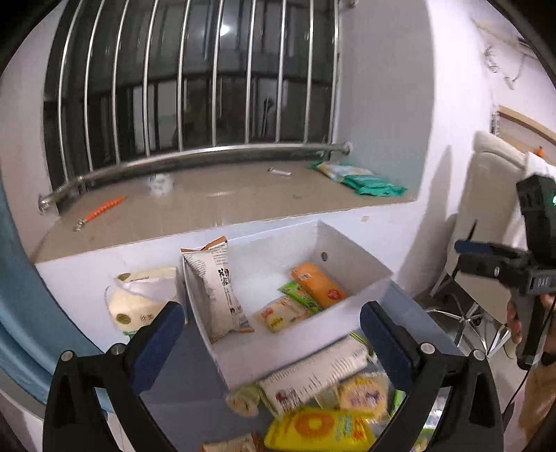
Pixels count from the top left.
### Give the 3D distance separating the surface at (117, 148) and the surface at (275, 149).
About 61.8cm.

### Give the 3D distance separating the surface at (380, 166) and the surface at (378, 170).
About 2.3cm.

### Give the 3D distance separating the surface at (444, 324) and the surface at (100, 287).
About 156.9cm.

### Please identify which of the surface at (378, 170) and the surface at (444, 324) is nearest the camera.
The surface at (378, 170).

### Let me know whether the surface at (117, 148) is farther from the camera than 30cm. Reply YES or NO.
YES.

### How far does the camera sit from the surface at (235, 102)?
About 69.5cm.

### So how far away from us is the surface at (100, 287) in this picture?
About 35.5cm.

